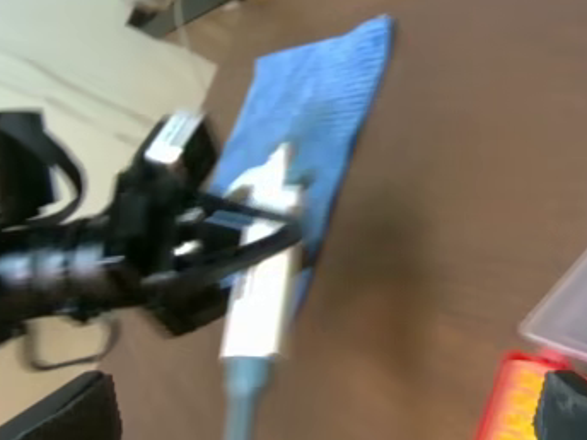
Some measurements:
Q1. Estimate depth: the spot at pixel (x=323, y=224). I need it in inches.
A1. Approximately 20.0in

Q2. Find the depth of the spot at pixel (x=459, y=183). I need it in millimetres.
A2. Approximately 385mm

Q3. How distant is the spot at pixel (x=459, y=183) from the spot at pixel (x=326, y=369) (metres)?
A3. Approximately 0.178m

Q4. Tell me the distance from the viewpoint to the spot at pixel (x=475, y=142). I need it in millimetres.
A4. Approximately 386mm

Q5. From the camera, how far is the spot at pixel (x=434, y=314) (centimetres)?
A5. Approximately 36.6cm

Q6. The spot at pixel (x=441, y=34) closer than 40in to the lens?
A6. Yes

